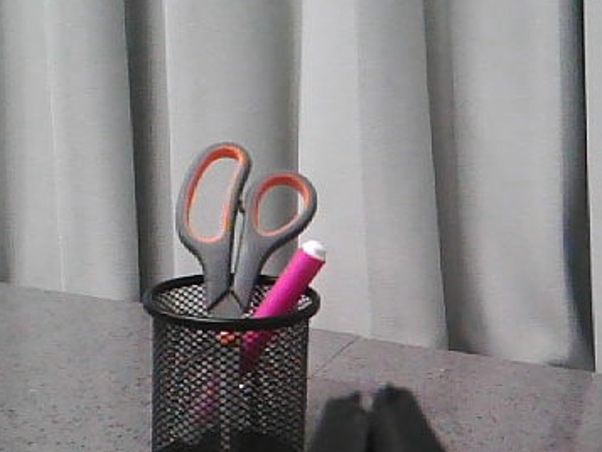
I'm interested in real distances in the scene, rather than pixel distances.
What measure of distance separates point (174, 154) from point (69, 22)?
5.61 inches

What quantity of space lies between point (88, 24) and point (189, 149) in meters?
0.137

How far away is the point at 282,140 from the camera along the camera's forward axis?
2.357ft

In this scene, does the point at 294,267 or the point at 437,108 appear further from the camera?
the point at 437,108

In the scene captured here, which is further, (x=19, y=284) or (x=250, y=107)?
(x=19, y=284)

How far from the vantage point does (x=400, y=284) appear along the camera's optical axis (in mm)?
658

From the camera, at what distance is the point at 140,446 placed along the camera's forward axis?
0.474m

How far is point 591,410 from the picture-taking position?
53.3cm

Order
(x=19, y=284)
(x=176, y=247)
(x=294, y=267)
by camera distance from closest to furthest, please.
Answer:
(x=294, y=267)
(x=176, y=247)
(x=19, y=284)

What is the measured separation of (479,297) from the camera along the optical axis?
2.219 feet

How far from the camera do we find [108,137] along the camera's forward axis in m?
0.746

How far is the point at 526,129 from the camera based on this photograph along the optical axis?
63.3cm

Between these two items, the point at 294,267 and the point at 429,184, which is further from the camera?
the point at 429,184

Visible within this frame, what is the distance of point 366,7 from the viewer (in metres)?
0.622

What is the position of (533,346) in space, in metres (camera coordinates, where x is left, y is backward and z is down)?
(-0.191, -0.664, 0.099)

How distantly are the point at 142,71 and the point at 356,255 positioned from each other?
0.856 feet

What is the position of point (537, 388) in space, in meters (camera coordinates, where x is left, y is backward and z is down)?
(-0.165, -0.567, 0.114)

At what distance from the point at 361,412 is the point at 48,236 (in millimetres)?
762

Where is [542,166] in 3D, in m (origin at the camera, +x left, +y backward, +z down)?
(-0.188, -0.631, -0.047)

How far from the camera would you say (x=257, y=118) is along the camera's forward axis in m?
0.712

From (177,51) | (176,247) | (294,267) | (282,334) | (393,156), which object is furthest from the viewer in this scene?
(176,247)

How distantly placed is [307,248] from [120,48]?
0.376m

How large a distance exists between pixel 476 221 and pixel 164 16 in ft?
1.059
